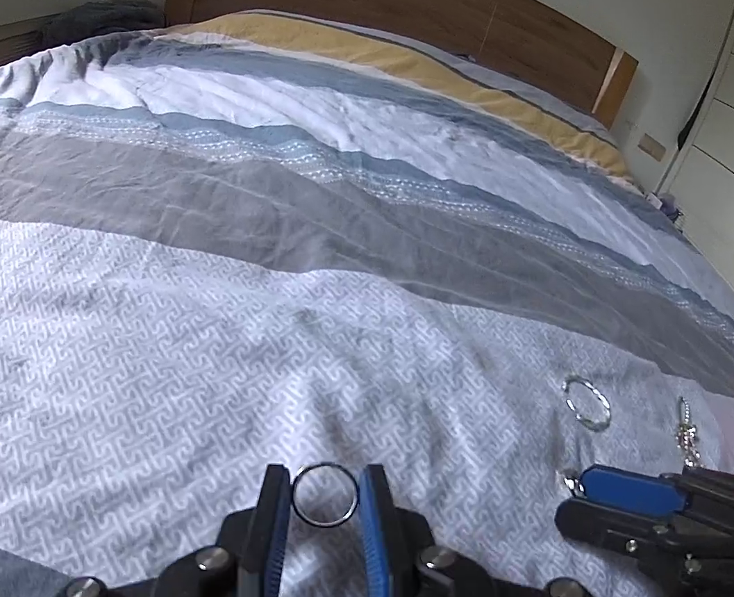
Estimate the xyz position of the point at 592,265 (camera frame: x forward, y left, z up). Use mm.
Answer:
(425, -249, 44)

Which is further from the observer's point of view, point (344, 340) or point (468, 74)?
point (468, 74)

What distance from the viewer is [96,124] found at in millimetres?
350

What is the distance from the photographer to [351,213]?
0.31 meters

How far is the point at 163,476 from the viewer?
12.2 cm

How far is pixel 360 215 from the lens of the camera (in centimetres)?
31.2

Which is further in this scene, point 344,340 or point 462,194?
point 462,194

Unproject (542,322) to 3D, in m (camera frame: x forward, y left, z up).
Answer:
(0.265, -0.116, -0.013)

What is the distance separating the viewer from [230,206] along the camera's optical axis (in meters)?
0.28

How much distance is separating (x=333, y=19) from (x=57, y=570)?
65.71 inches

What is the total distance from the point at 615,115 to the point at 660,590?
6.327 ft

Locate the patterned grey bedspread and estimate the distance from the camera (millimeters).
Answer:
[89,349], 151 millimeters

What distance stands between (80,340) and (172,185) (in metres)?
0.16

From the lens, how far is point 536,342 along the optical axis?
249 mm

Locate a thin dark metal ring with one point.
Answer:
(323, 495)

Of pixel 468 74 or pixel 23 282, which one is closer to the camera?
pixel 23 282

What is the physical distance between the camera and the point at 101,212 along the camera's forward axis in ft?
0.76

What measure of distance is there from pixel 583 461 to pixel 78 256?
0.954ft

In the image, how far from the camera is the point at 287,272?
23.5cm
